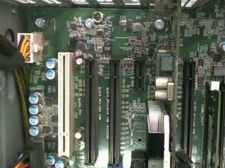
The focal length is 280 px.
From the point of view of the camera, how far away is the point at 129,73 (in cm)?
23.5

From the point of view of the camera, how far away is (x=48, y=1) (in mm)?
217

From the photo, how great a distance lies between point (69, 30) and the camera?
23.7 cm

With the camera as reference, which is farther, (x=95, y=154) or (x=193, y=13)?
(x=95, y=154)

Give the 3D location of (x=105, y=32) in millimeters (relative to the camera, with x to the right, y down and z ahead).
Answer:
(-6, -43, 234)

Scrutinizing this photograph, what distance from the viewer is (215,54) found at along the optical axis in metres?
0.224

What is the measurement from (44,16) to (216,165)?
194 millimetres

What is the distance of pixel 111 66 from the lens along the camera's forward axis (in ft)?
0.747

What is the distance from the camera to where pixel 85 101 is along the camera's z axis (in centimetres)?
24.0

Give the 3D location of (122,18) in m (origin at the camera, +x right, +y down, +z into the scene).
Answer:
(0.009, -0.055, 0.231)

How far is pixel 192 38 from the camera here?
0.226 meters

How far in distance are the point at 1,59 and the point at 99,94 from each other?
84mm

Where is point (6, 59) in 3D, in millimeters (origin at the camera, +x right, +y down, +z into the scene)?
(-68, -17, 189)

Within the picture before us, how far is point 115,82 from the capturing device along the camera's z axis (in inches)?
9.21

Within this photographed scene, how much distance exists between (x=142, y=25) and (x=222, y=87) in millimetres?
83

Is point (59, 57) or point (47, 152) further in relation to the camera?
point (47, 152)

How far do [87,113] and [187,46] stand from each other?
10.1 cm

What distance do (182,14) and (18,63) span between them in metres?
0.133

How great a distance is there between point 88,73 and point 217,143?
12.5 centimetres

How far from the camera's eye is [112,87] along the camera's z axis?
0.234 m
